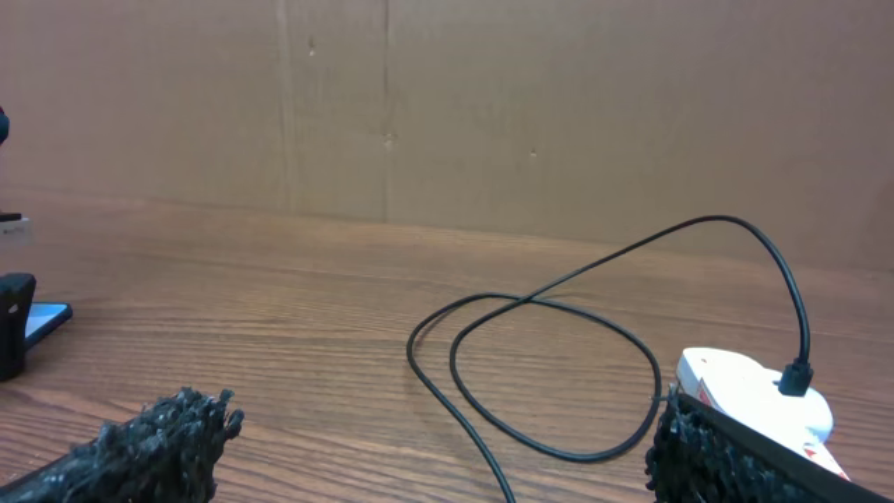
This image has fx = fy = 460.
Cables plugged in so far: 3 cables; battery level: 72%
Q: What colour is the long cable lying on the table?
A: Black
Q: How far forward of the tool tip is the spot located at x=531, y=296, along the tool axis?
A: 338 millimetres
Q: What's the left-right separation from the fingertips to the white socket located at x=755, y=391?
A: Right by 195 millimetres
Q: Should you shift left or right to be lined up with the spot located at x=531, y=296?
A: Right
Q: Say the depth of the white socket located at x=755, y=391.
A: 282 millimetres
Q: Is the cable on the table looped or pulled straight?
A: Looped
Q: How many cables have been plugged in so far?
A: 3 cables
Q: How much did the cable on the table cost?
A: Can't tell from the photo
